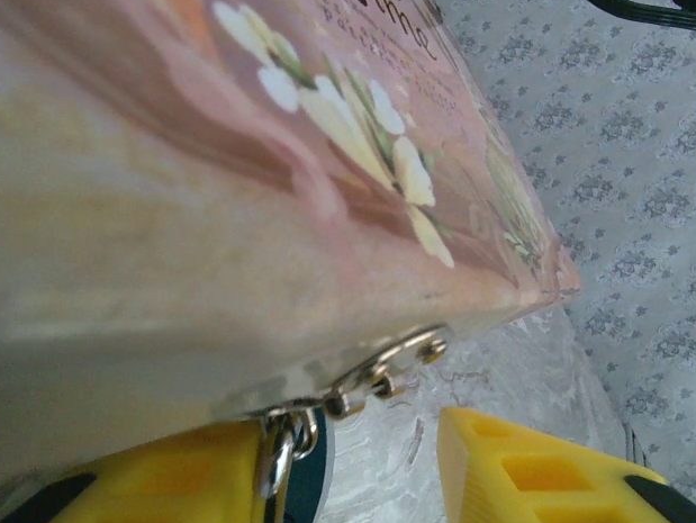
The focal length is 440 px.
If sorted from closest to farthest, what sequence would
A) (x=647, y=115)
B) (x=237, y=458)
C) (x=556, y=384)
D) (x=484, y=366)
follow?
(x=237, y=458)
(x=484, y=366)
(x=556, y=384)
(x=647, y=115)

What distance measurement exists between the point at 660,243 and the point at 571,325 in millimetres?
158

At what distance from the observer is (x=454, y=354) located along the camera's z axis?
0.252 metres

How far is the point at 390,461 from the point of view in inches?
6.52

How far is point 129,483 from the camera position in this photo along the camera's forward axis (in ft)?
0.201

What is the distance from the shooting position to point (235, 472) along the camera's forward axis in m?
0.065

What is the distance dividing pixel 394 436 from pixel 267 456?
0.110 metres

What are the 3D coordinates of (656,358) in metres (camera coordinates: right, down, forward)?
(0.408, 0.128, 0.573)

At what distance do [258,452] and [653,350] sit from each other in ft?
2.161

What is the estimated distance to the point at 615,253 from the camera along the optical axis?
591 millimetres

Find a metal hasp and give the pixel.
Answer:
(391, 360)

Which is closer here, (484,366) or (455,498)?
(455,498)

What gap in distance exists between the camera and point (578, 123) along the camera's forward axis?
0.604 metres

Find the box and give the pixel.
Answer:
(211, 163)

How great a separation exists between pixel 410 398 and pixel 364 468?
49 mm

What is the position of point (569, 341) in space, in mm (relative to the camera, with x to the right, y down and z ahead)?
(263, 95, 518)

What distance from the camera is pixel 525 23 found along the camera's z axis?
630 mm

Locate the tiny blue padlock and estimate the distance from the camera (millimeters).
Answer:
(281, 458), 75 millimeters

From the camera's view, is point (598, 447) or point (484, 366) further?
point (598, 447)

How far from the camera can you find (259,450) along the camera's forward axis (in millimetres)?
75
